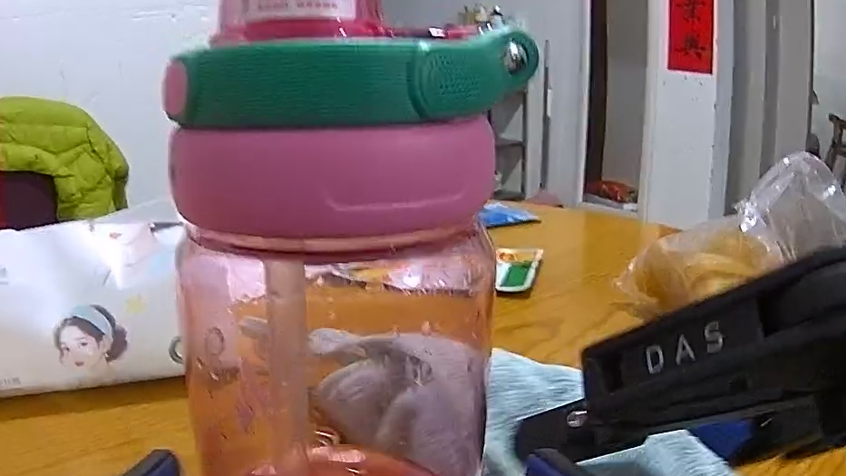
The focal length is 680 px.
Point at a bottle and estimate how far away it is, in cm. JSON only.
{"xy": [336, 260], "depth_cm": 12.5}
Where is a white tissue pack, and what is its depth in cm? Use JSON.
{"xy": [74, 305], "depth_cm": 33.1}
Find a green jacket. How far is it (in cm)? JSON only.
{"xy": [43, 137], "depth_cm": 133.5}
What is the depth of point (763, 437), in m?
0.180
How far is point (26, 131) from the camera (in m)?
1.312
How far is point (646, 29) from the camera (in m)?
2.594
